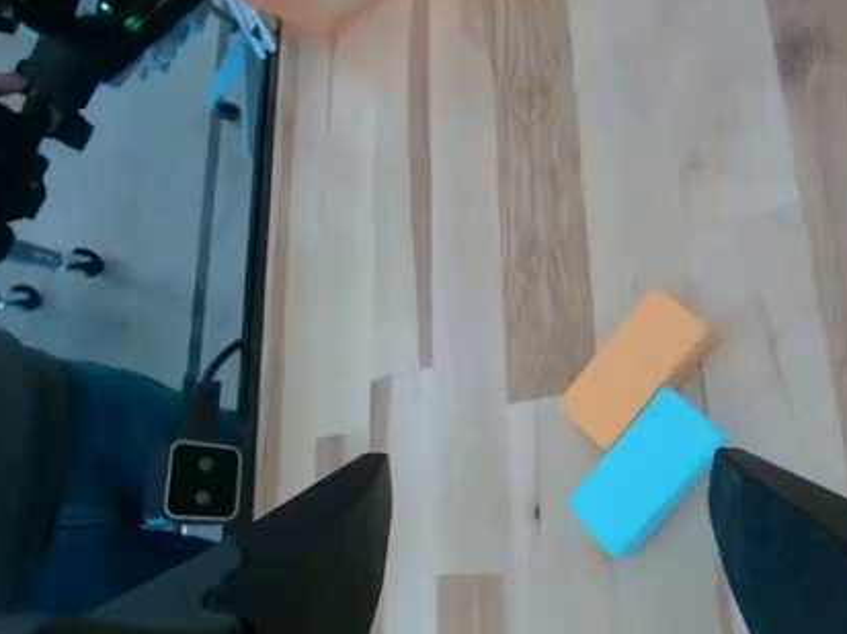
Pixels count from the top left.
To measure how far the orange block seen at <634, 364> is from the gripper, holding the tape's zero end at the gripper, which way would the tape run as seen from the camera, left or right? right
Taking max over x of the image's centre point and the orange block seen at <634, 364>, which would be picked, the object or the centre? the object
